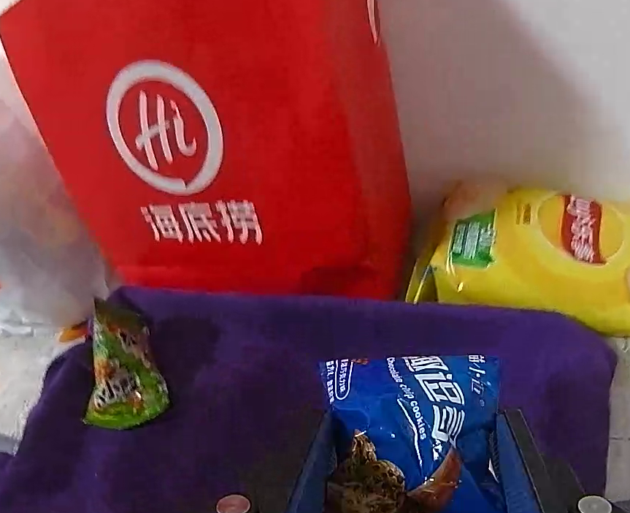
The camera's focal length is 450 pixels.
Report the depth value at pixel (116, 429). 27.0 cm
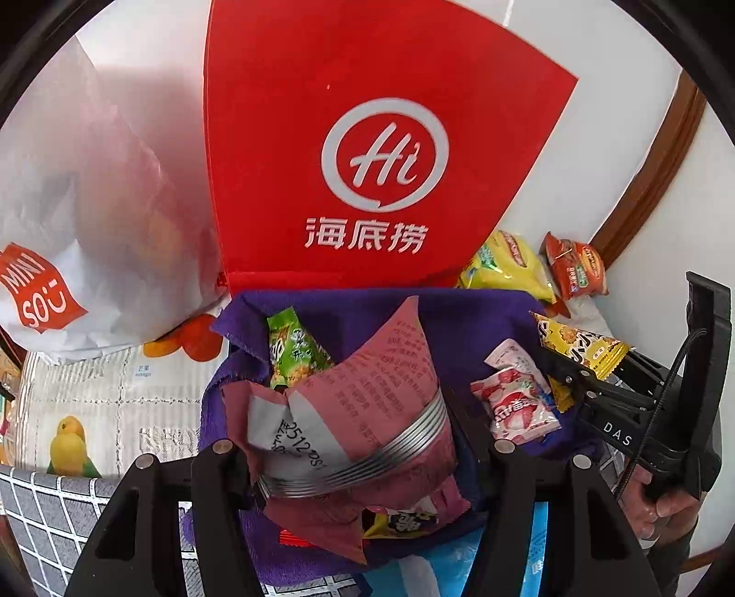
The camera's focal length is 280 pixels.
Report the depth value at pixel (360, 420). 8.0 cm
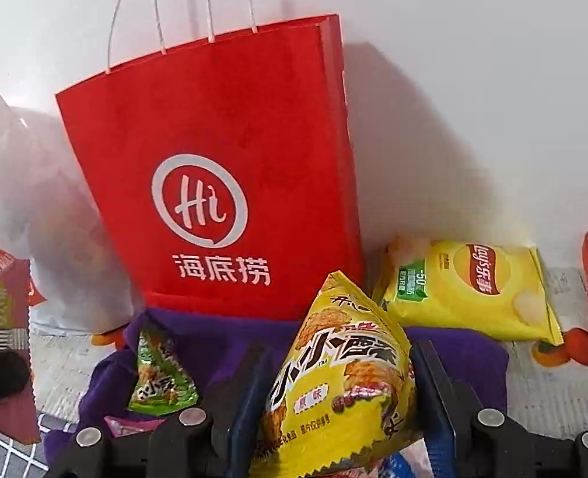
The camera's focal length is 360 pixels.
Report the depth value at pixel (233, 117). 21.8 cm
